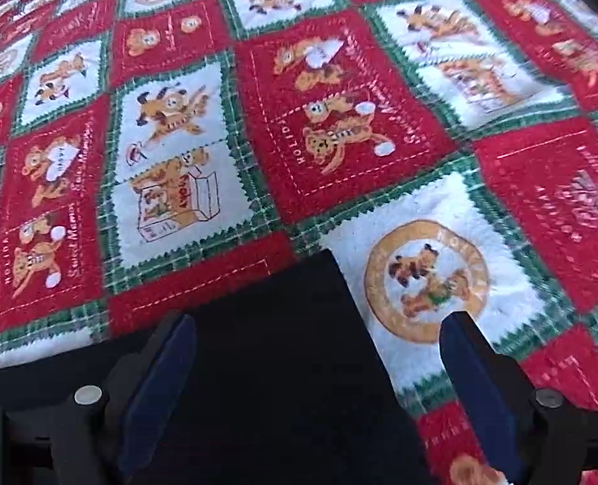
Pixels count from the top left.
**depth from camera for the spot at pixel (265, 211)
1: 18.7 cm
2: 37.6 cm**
1

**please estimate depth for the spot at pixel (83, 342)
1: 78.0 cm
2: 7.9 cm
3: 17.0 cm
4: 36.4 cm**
3

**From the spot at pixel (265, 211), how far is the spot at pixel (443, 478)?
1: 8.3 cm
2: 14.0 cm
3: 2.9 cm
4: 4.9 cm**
2

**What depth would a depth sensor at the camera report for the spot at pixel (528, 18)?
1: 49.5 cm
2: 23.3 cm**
2

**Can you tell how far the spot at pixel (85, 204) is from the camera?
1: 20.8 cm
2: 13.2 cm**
1

